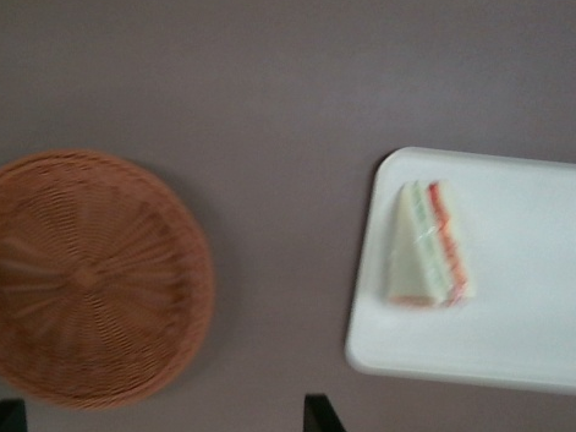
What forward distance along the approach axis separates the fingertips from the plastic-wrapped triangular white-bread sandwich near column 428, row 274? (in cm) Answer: Looks like 33.2cm.
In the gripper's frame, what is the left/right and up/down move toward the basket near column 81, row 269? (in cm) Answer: The in-plane displacement from the gripper axis to the basket near column 81, row 269 amounts to 15.7cm to the left and 4.1cm down.
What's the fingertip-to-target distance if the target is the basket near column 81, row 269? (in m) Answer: I'd put it at 0.422m.
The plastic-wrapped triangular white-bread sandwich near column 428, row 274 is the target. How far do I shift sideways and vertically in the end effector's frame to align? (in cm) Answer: Move the gripper 22.6cm to the right and 3.4cm down.
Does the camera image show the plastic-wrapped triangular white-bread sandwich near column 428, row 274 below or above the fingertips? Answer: In the camera image, the plastic-wrapped triangular white-bread sandwich near column 428, row 274 is above the fingertips.
